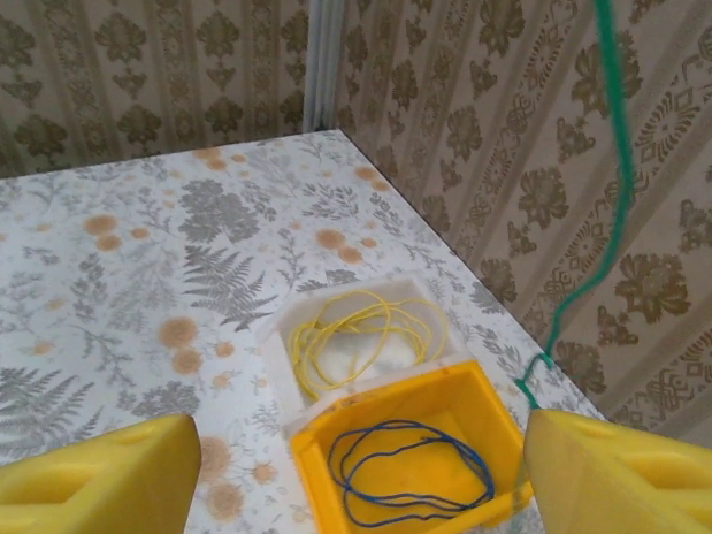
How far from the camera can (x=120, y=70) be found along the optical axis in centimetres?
67.6

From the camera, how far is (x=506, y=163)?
522 millimetres

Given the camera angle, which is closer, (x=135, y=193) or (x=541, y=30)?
(x=541, y=30)

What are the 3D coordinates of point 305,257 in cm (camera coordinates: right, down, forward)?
(-6.7, -1.3, 60.0)

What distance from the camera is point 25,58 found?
610mm

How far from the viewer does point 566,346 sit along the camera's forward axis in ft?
1.677

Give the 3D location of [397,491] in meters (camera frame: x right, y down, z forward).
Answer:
(0.037, 0.200, 0.399)

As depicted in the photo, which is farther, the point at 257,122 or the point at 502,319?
the point at 257,122

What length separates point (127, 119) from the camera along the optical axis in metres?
0.727

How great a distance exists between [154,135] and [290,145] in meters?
0.232

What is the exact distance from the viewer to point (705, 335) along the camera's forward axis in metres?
0.377

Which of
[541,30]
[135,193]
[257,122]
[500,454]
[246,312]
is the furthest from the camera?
[257,122]

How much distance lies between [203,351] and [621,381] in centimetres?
43.9

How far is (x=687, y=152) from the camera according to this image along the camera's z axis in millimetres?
354

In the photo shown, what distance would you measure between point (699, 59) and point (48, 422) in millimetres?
618

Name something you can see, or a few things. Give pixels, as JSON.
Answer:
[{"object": "dark cable", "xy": [410, 472]}, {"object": "green cable", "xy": [624, 161]}]

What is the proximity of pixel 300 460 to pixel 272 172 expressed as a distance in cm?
47.9

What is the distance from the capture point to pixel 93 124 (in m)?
0.708
